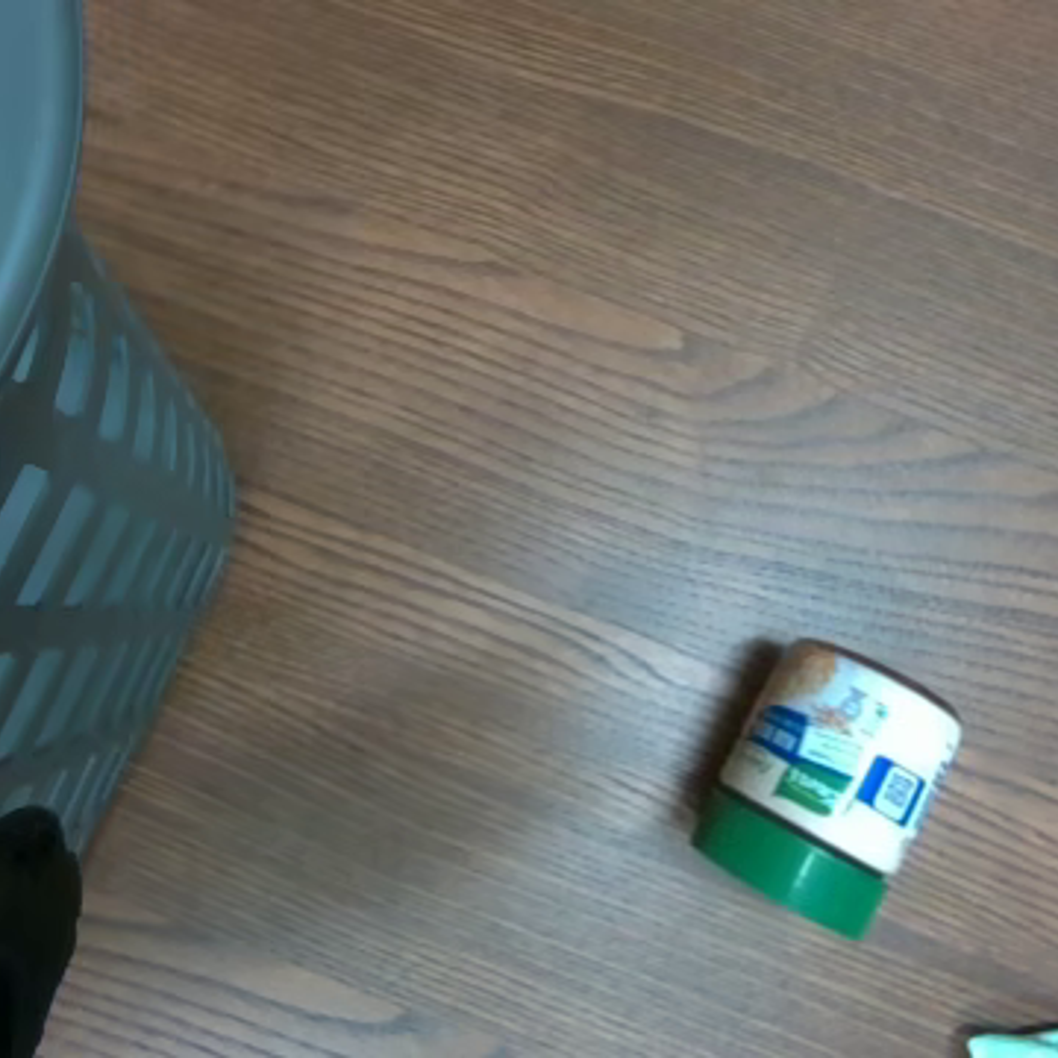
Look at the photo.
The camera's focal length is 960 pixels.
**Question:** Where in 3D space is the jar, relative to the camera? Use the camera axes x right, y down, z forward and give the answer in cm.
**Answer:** (8.9, 8.0, 30.8)

